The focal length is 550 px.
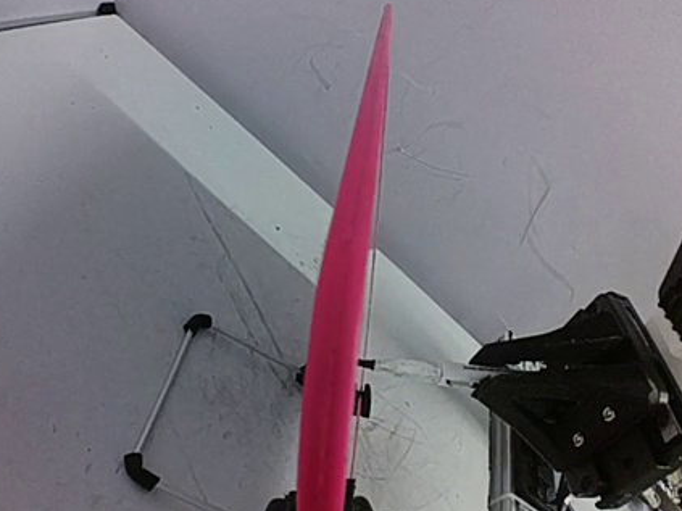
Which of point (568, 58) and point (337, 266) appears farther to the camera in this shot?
point (568, 58)

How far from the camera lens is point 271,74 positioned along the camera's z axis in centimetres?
70.0

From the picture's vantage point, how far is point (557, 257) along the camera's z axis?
70.8 centimetres

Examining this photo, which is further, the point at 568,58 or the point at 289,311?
the point at 568,58

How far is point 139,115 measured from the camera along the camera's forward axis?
0.561 m

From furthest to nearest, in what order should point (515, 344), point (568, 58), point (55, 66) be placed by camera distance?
point (568, 58), point (55, 66), point (515, 344)

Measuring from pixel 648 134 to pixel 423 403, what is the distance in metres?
0.438

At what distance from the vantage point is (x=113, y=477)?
0.967ft

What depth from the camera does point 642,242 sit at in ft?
2.197

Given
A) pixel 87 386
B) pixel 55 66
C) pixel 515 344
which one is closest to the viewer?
pixel 515 344

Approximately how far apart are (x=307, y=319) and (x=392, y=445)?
0.147 metres

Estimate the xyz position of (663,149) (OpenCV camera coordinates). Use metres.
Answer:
(0.417, -0.133, 0.616)

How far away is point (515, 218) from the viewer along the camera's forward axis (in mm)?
701

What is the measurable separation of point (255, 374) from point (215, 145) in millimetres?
307

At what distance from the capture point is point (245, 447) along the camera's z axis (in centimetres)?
38.1

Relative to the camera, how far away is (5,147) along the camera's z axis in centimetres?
39.7

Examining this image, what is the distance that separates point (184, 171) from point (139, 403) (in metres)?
0.285

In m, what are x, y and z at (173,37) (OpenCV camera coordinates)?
(-0.236, -0.307, 0.708)

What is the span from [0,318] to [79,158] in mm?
197

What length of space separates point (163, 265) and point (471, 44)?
1.475 ft

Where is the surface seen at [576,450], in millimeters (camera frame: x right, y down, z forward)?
(115, 95, 240)

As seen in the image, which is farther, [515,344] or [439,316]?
[439,316]

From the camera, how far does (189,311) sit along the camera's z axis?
0.433m
